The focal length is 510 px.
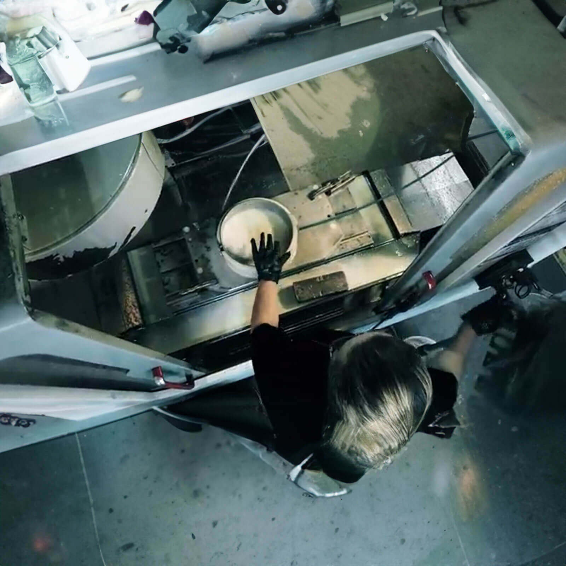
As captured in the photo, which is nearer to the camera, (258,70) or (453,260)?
(258,70)

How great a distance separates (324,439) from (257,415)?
53 cm

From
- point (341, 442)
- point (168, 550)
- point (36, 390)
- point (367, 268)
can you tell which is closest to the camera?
point (36, 390)

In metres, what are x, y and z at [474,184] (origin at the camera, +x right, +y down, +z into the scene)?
(0.55, -0.28, 1.46)

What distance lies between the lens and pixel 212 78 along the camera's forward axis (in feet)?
1.98

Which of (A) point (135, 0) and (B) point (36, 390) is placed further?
(B) point (36, 390)

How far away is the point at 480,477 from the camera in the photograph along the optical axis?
5.82ft

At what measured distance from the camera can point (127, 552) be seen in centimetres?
172

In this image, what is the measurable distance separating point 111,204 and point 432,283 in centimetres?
77

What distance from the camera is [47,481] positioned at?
178 centimetres

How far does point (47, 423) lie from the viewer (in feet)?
4.46

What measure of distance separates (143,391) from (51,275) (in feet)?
1.31

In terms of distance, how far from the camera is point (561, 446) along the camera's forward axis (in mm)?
1797

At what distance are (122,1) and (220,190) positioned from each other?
96 centimetres

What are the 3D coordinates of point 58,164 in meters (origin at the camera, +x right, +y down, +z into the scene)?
(-0.45, -0.24, 1.02)

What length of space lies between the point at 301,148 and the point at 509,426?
128 cm

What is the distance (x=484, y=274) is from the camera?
1.64 meters

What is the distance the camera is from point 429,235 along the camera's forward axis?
145 centimetres

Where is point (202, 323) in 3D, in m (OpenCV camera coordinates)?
(-0.22, 0.11, 1.39)

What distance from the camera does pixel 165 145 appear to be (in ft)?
4.78

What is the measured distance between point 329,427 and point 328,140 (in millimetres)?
657

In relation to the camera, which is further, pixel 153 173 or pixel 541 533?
pixel 541 533

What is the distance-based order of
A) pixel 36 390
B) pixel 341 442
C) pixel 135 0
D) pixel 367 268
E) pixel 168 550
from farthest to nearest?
pixel 168 550 → pixel 367 268 → pixel 341 442 → pixel 36 390 → pixel 135 0
